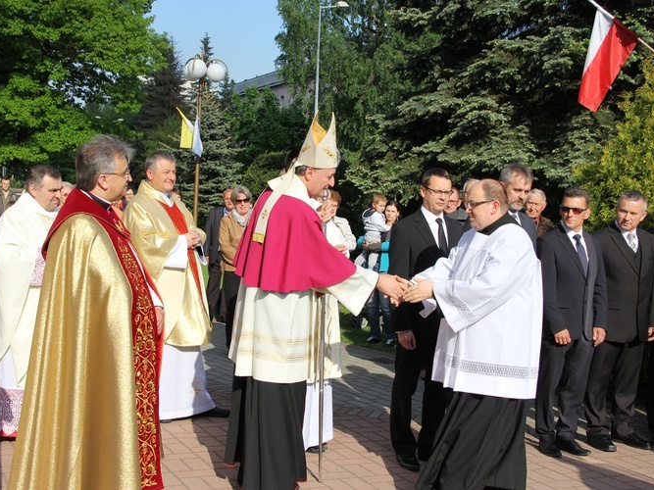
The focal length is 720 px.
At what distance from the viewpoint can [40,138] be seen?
2962 centimetres

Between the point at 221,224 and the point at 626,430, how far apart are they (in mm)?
5824

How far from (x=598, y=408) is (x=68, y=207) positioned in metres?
4.95

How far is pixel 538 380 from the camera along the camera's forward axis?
20.4 ft

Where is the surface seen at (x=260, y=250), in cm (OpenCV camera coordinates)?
(-43, 3, 465)

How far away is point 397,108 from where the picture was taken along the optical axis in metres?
17.4

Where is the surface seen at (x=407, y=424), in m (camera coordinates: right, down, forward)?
(0.61, 1.37, 5.54)

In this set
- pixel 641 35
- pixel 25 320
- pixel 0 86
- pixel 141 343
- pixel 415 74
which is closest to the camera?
pixel 141 343

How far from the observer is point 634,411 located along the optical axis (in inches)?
292

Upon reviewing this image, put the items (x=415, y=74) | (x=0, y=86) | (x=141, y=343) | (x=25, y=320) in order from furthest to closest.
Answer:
(x=0, y=86) > (x=415, y=74) > (x=25, y=320) > (x=141, y=343)

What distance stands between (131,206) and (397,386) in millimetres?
2773

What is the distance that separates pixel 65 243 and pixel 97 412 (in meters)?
0.91

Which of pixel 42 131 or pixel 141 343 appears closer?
pixel 141 343

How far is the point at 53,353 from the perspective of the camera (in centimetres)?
379

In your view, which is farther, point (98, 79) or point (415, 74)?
point (98, 79)

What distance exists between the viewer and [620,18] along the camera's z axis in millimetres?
14481

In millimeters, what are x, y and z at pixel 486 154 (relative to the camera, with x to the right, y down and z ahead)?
(3419, -1940, 15507)

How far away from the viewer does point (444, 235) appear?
19.0ft

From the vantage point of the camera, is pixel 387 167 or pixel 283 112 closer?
pixel 387 167

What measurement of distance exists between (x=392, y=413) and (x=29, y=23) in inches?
1084

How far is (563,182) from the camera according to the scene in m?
14.6

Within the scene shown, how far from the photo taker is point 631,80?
1382 cm

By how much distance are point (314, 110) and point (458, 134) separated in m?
18.7
